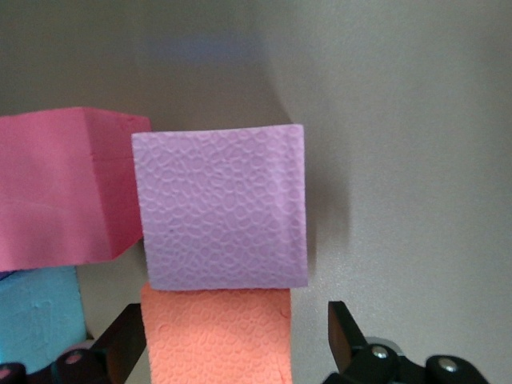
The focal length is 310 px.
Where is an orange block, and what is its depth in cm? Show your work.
Location: (217, 335)
Opposite edges: (146, 333), (290, 333)
Span in the image = 290 − 146 = 144 px
Physical span ≈ 5.5 cm
Depth = focal length × physical span / span in the image = 310 × 5.5 / 144 = 11.8 cm
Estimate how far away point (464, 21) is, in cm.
15.1
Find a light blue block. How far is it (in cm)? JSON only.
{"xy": [35, 313], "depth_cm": 15.2}
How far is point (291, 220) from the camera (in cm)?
10.7
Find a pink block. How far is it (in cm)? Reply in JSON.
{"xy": [64, 188], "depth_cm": 11.2}
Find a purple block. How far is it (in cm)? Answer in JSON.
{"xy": [220, 207], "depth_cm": 10.7}
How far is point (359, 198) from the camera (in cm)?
16.8
